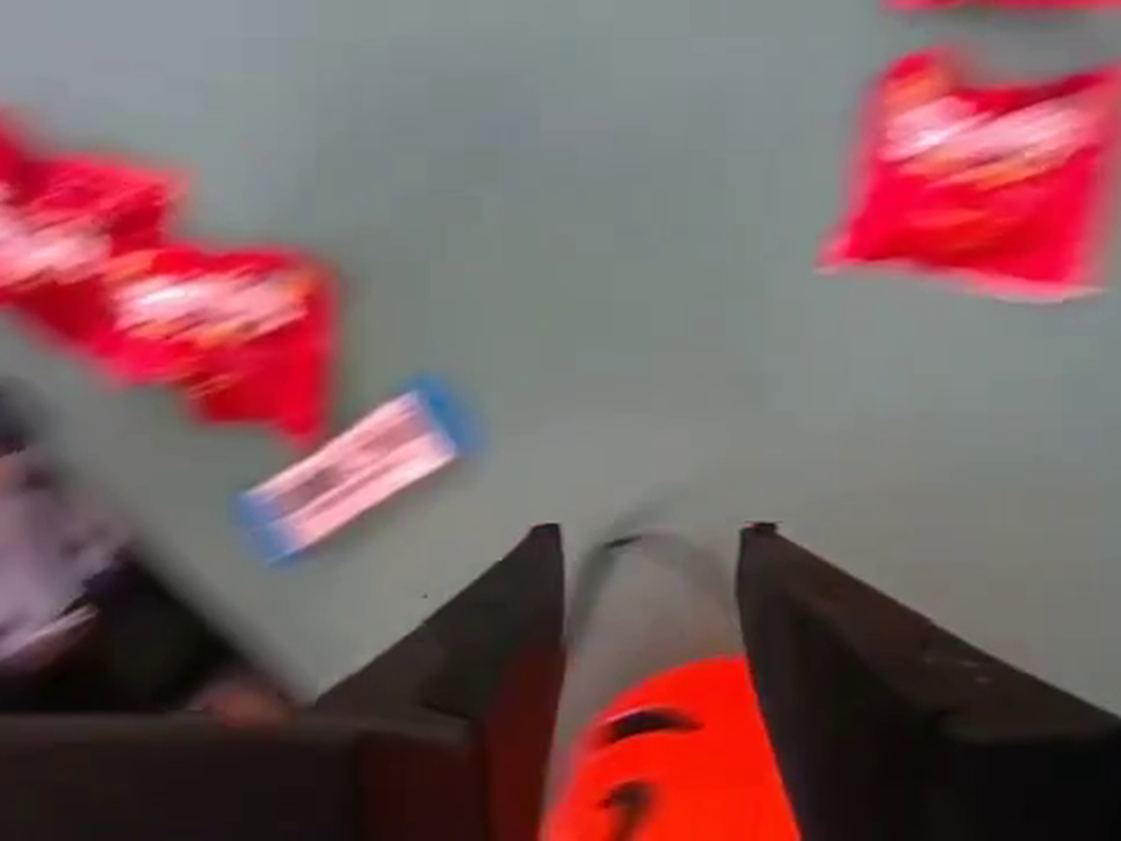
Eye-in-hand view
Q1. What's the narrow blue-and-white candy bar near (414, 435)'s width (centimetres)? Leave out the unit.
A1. 3.1

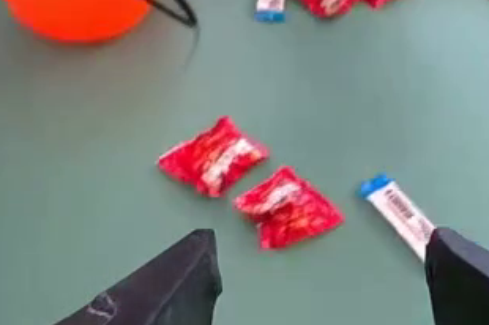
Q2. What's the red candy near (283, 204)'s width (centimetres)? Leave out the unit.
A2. 6.2

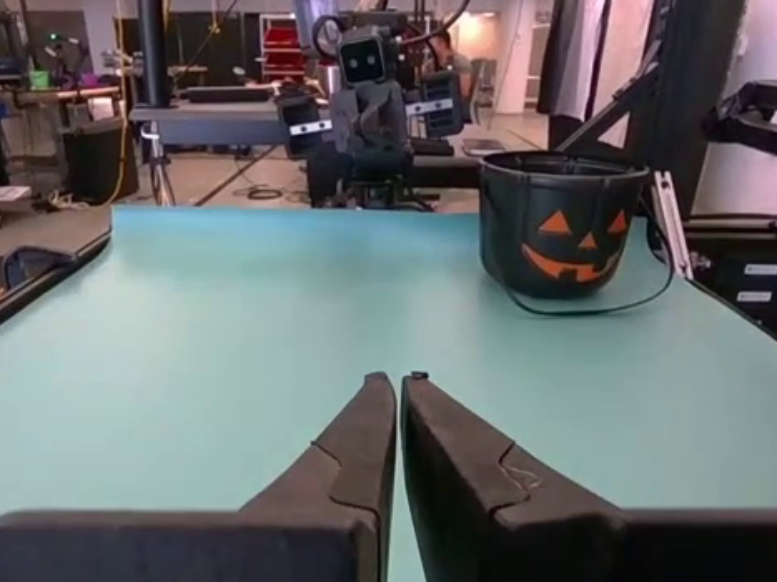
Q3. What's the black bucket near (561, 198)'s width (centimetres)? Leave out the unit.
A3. 14.4

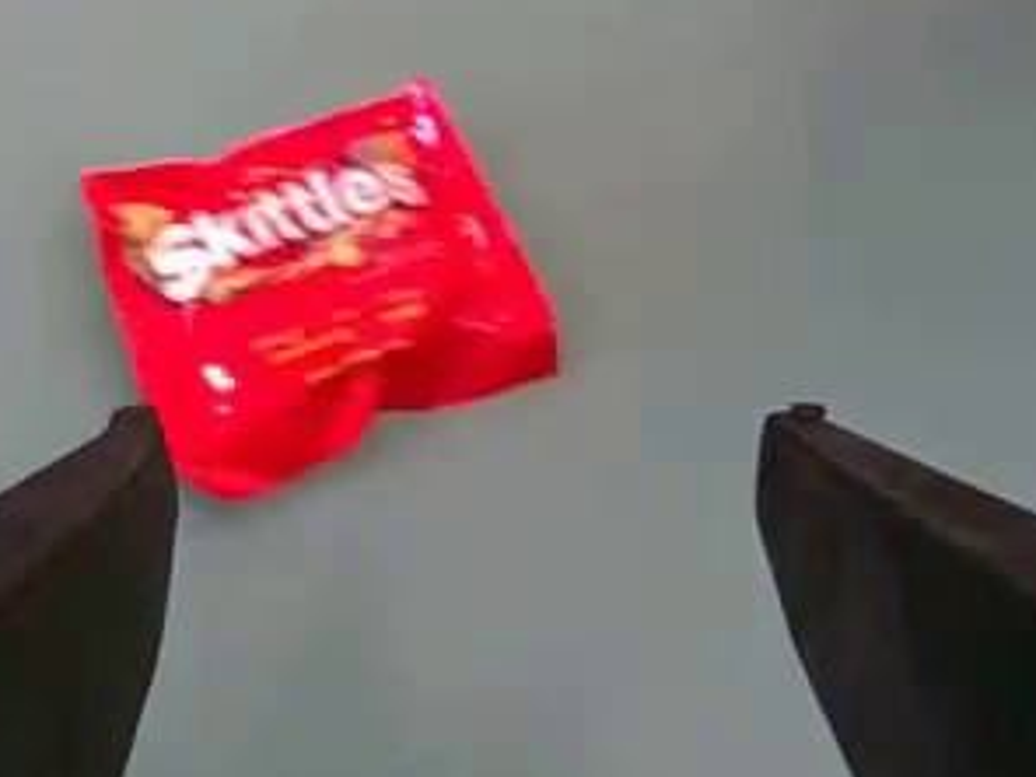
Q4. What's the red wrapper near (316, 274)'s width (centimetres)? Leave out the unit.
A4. 7.9

